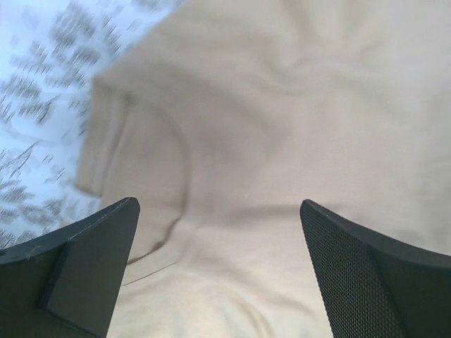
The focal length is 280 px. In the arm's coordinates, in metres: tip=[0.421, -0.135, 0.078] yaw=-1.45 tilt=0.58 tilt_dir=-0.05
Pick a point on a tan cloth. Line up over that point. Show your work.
Tan cloth: pixel (252, 107)
Spot straight below the gripper: (208, 170)
Gap right in the image ≈ 0.031 m
Gap up in the image ≈ 0.047 m
Image right, in the arm's axes = (cos(yaw), sin(yaw)) = (cos(-1.45), sin(-1.45)) = (0.121, -0.993)
Image up, in the arm's axes = (-sin(yaw), cos(yaw)) = (0.993, 0.121)
Move = gap right * image right + gap up * image up = 0.031 * (0.121, -0.993) + 0.047 * (0.993, 0.121) = (0.050, -0.025) m
New position = tip + move = (0.421, -0.135) + (0.050, -0.025) = (0.471, -0.160) m
Length of the move = sqrt(0.050^2 + (-0.025)^2) = 0.056 m
Lined up before the move (within 0.02 m)? 0.056 >= 0.02, so no
